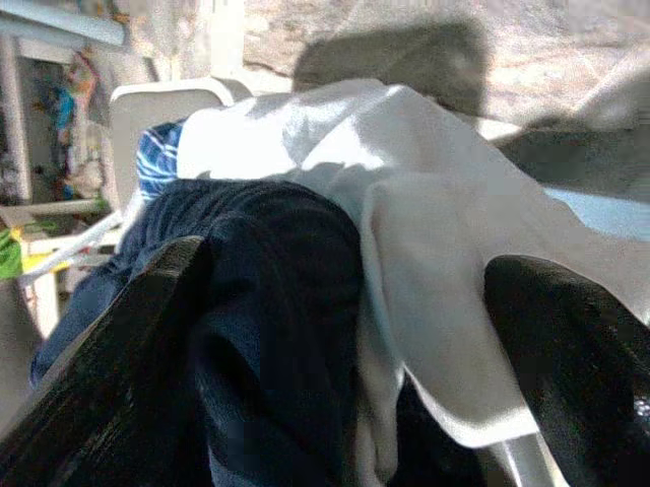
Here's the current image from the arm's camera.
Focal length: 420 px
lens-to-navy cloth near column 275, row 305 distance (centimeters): 8.1
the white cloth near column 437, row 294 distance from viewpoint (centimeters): 9.4
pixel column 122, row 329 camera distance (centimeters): 6.3
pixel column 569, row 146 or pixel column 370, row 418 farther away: pixel column 569, row 146
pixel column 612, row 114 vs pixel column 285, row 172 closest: pixel column 285, row 172
